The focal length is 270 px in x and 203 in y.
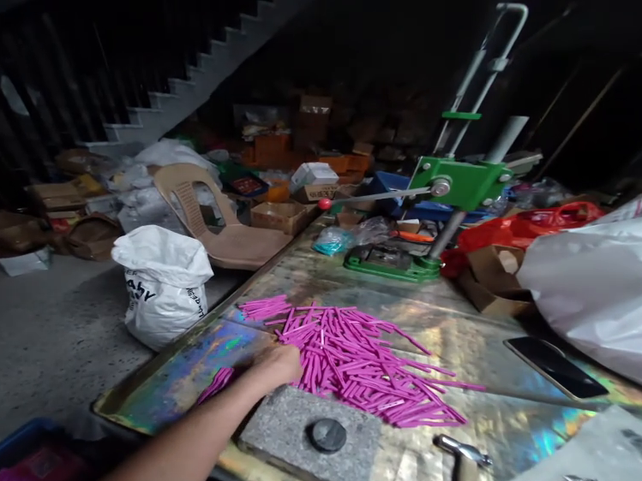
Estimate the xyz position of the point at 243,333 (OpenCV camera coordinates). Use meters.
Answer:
(-0.158, 0.249, 0.500)

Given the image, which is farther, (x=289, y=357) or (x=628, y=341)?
(x=628, y=341)

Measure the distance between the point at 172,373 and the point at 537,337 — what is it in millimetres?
739

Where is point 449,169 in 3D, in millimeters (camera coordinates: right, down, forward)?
(275, -199, 653)

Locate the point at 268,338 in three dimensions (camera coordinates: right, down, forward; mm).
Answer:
(-103, 257, 489)

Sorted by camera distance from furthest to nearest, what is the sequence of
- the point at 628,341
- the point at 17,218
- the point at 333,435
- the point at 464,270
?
the point at 17,218 > the point at 464,270 > the point at 628,341 > the point at 333,435

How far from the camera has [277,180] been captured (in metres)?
3.43

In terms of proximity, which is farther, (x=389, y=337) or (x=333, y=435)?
(x=389, y=337)

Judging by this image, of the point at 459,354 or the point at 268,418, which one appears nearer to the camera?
the point at 268,418

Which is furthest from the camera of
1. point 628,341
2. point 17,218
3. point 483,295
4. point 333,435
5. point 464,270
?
point 17,218

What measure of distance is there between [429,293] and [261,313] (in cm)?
45.5

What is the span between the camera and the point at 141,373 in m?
0.40

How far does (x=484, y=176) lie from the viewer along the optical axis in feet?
2.10

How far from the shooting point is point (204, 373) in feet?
1.31

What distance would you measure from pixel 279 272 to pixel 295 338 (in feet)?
0.97

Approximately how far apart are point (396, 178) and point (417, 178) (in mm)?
517

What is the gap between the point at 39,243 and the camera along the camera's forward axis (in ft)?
5.27

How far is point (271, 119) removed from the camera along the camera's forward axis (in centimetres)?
423.4

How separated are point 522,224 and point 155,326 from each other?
1.15 metres

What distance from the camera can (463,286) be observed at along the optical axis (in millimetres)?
739

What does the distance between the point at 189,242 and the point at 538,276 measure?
0.99 metres

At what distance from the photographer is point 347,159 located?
4.34m

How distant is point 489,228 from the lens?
0.70m
